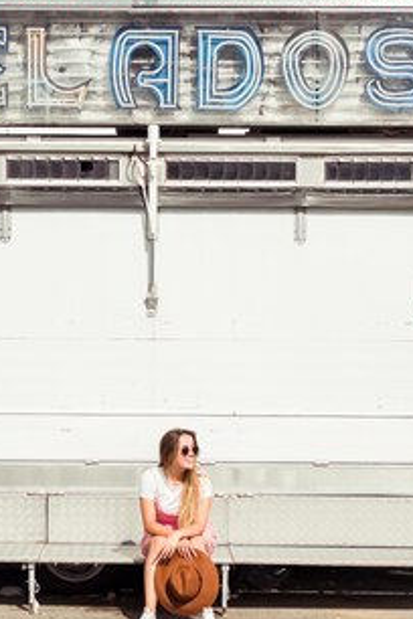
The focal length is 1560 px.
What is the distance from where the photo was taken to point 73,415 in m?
11.7

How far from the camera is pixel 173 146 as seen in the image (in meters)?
11.7

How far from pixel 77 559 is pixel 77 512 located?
14.7 inches

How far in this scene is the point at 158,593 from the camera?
11109mm

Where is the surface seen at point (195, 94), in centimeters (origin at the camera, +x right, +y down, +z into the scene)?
(-8, -163, 1175)

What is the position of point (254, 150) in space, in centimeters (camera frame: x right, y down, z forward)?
(36, -120, 1173)

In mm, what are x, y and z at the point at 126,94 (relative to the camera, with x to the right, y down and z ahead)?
(-603, -1628, 11735)

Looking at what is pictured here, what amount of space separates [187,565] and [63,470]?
52.3 inches

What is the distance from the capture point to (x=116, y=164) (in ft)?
38.6

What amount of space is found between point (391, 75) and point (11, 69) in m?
2.87

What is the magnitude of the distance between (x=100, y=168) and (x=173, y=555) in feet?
9.64

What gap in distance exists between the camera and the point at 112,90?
38.5 feet

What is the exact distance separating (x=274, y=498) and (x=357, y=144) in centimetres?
273

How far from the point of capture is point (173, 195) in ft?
38.6

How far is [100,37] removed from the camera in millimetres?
11708

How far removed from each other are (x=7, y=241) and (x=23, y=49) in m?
1.46

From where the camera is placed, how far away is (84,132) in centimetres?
1182

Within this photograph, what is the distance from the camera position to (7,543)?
460 inches
